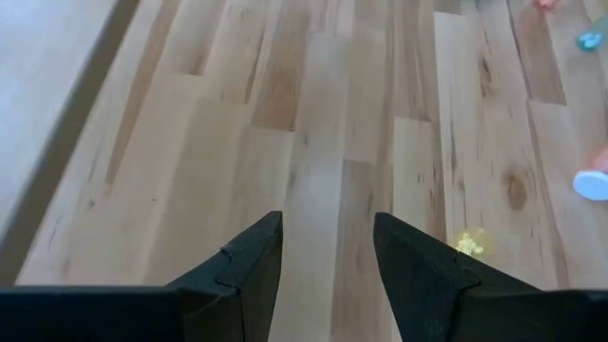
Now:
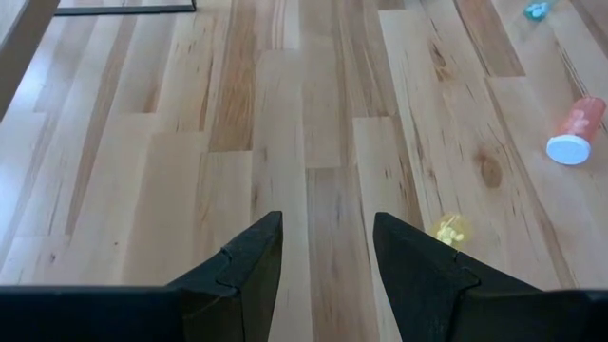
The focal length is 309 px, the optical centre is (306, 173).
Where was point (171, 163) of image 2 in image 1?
[214, 131]
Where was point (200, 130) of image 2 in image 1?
[245, 103]
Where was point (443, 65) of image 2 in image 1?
[489, 80]
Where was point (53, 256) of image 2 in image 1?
[92, 203]
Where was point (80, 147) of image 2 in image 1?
[125, 99]
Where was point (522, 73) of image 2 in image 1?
[564, 102]
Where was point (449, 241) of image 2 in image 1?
[469, 252]
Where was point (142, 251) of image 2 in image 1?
[179, 212]
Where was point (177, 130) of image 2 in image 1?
[222, 99]
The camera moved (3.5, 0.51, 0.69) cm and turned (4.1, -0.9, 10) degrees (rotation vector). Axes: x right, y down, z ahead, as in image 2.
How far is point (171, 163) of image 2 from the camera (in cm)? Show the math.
Same point in image 1: (214, 131)
Lens distortion: small
Without the rotation = (214, 131) rotated by (-4.1, 0.9, -10) degrees = (216, 169)
Shift in x = 216 - 171 = 45 px
Pixels from centre = 216 - 306 = -90 px
Depth = (focal length × move right - pixels from centre × move ahead) / shift = (309 × 3.5 - (-90) × 0.69) / 45 = (1081.5 - (-62.1)) / 45 = 1143.6 / 45 = 25.4 cm
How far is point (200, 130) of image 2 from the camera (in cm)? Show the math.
Same point in image 1: (245, 103)
Lens distortion: small
Without the rotation = (245, 103) rotated by (-4.1, 0.9, -10) degrees = (242, 137)
Shift in x = 242 - 200 = 42 px
Pixels from centre = 242 - 306 = -64 px
Depth = (focal length × move right - pixels from centre × move ahead) / shift = (309 × 3.5 - (-64) × 0.69) / 42 = (1081.5 - (-44.16)) / 42 = 1125.66 / 42 = 26.8 cm
